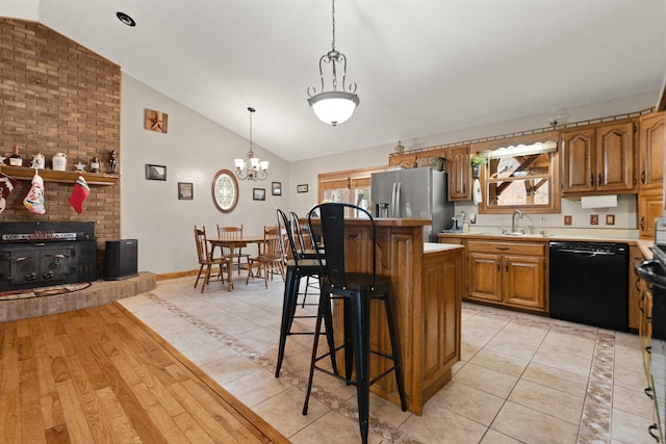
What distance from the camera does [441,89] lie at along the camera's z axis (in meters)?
3.80

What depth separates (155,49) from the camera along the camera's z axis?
14.2 feet

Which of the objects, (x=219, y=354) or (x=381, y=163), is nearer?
(x=219, y=354)

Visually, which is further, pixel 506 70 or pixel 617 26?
pixel 506 70

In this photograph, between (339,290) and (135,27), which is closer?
(339,290)

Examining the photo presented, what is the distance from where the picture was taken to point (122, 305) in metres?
3.91

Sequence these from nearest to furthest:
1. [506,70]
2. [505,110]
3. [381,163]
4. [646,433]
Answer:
[646,433], [506,70], [505,110], [381,163]

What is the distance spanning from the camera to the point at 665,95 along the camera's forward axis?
2111mm

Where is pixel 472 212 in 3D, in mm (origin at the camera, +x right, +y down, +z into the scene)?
(2062, -138, 4484)

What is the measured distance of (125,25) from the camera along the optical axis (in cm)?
402

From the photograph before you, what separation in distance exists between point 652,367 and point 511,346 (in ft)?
4.19

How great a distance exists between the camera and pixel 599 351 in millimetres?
2535

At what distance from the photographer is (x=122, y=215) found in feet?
16.3

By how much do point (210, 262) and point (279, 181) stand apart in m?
3.19

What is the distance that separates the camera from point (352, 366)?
6.56ft

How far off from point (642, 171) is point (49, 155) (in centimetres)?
727

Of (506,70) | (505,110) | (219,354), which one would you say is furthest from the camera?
(505,110)

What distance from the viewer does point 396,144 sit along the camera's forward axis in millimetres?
5406

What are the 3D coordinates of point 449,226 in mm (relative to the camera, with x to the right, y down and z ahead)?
(1727, 62, 4531)

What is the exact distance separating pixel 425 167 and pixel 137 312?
4.04 meters

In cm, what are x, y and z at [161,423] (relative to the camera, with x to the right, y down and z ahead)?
(-92, 109, 164)

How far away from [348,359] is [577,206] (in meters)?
3.47

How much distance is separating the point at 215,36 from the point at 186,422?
13.3 feet
